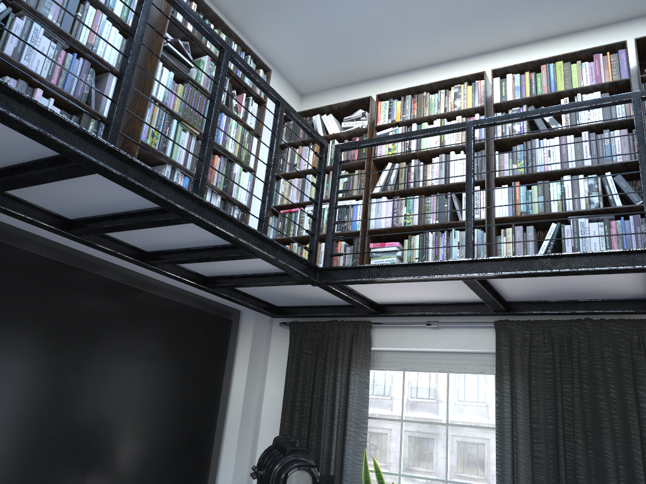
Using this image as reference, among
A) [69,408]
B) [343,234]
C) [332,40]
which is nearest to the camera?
[69,408]

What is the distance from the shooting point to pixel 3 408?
267 centimetres

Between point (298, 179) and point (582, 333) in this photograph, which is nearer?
point (582, 333)

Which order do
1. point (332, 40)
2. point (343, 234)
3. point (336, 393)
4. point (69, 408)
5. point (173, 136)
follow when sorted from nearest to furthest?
point (69, 408)
point (173, 136)
point (336, 393)
point (343, 234)
point (332, 40)

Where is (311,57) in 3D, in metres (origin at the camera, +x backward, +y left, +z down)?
(-4.69, 0.09, -1.36)

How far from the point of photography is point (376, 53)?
14.9 ft

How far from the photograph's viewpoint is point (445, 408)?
3.74m

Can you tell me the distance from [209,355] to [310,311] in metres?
0.83

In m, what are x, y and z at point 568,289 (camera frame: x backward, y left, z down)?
(-3.19, -1.40, 0.40)

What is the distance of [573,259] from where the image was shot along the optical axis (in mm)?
2663

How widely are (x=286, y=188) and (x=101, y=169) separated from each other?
2.61 m

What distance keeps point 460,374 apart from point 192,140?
2.34 meters

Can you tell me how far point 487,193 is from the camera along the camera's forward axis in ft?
12.2

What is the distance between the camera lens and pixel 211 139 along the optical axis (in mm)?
2573

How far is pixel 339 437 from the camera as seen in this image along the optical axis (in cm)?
373

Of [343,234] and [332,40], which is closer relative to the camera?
[343,234]

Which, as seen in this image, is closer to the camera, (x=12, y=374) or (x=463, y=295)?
(x=12, y=374)

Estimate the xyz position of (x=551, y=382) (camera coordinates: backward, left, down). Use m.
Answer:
(-3.29, -1.34, 0.96)

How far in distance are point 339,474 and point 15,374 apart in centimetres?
207

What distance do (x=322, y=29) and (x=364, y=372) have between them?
260 cm

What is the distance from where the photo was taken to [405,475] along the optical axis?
12.1 ft

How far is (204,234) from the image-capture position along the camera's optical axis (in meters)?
2.88

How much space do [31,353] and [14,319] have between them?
7.7 inches
